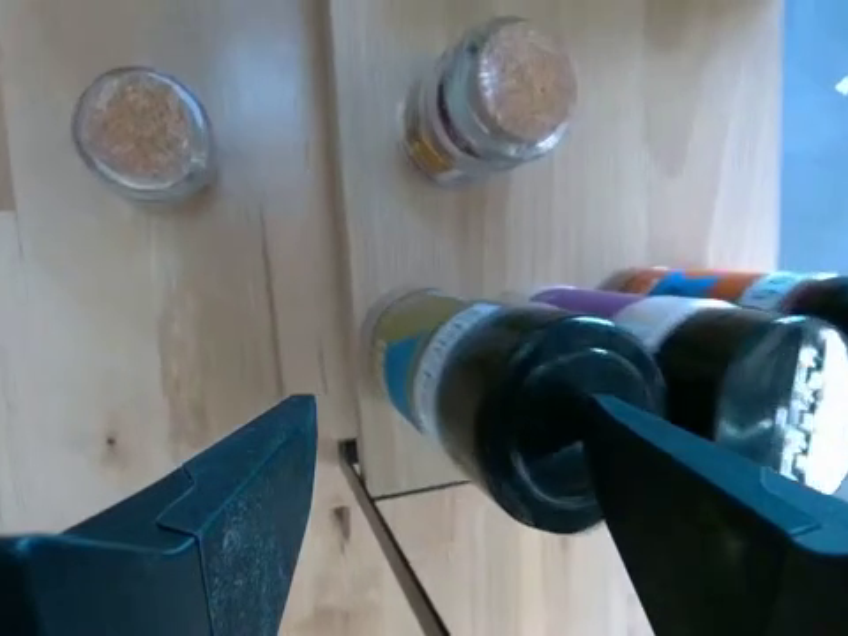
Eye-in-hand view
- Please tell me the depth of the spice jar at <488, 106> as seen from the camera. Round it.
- In this image, the depth of the spice jar at <488, 106> is roughly 15 centimeters.
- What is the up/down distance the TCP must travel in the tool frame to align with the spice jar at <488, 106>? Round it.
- The tool-frame vertical offset from the gripper line to the spice jar at <488, 106> comes out to 6 centimeters up.
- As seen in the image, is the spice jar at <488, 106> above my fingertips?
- Yes.
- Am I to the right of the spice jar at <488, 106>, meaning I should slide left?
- no
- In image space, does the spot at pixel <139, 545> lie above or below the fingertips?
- In the frame, the spot at pixel <139, 545> is below the fingertips.
